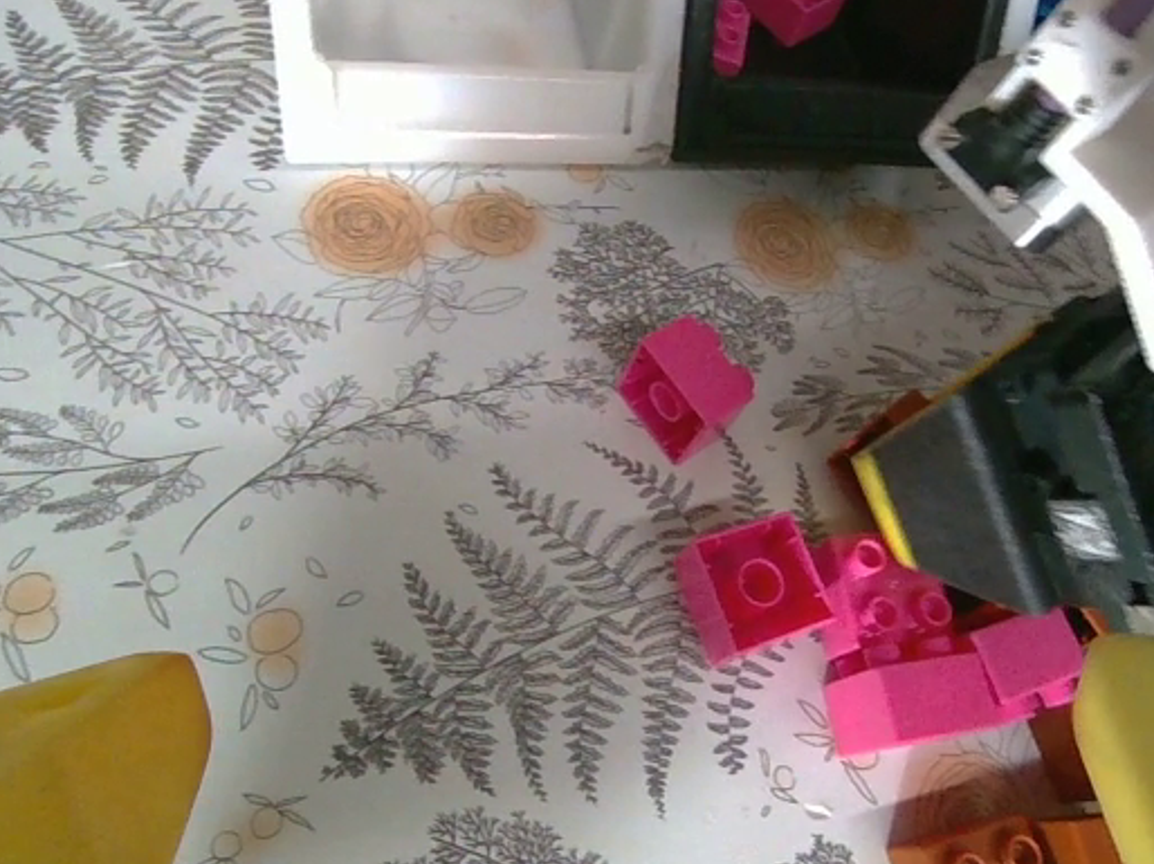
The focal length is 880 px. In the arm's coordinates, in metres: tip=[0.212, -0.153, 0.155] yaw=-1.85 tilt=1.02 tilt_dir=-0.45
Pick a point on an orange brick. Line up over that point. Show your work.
Orange brick: at (991, 862)
Going straight down, the gripper lands at: (483, 802)
Gap right in the image ≈ 0.124 m
Gap up in the image ≈ -0.013 m
Image right, in the arm's axes = (cos(yaw), sin(yaw)) = (cos(-1.85), sin(-1.85)) = (-0.276, -0.961)
Image up, in the arm's axes = (-sin(yaw), cos(yaw)) = (0.961, -0.276)
Move = gap right · image right + gap up · image up = 0.124 · (-0.276, -0.961) + (-0.013) · (0.961, -0.276) = (-0.047, -0.116) m
Target = tip + move = (0.212, -0.153) + (-0.047, -0.116) = (0.165, -0.269) m
Length of the move = √((-0.047)² + (-0.116)²) = 0.125 m
Lined up before the move (within 0.02 m)? 0.125 ≥ 0.02, so no
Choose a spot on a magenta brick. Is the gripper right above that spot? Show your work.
Magenta brick: at (746, 580)
Going straight down, the gripper lands at: (483, 802)
Gap right in the image ≈ 0.064 m
Gap up in the image ≈ 0.054 m
Image right, in the arm's axes = (cos(yaw), sin(yaw)) = (cos(-1.85), sin(-1.85)) = (-0.276, -0.961)
Image up, in the arm's axes = (-sin(yaw), cos(yaw)) = (0.961, -0.276)
Move = gap right · image right + gap up · image up = 0.064 · (-0.276, -0.961) + 0.054 · (0.961, -0.276) = (0.034, -0.076) m
Target = tip + move = (0.212, -0.153) + (0.034, -0.076) = (0.246, -0.229) m
Length of the move = √(0.034² + (-0.076)²) = 0.083 m
Lined up (within 0.02 m)? 0.083 ≥ 0.02, so no
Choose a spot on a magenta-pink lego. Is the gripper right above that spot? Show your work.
Magenta-pink lego: at (683, 389)
Going straight down, the gripper lands at: (483, 802)
Gap right in the image ≈ 0.044 m
Gap up in the image ≈ 0.103 m
Image right, in the arm's axes = (cos(yaw), sin(yaw)) = (cos(-1.85), sin(-1.85)) = (-0.276, -0.961)
Image up, in the arm's axes = (-sin(yaw), cos(yaw)) = (0.961, -0.276)
Move = gap right · image right + gap up · image up = 0.044 · (-0.276, -0.961) + 0.103 · (0.961, -0.276) = (0.087, -0.071) m
Target = tip + move = (0.212, -0.153) + (0.087, -0.071) = (0.299, -0.224) m
Length of the move = √(0.087² + (-0.071)²) = 0.112 m
Lined up (within 0.02 m)? 0.112 ≥ 0.02, so no
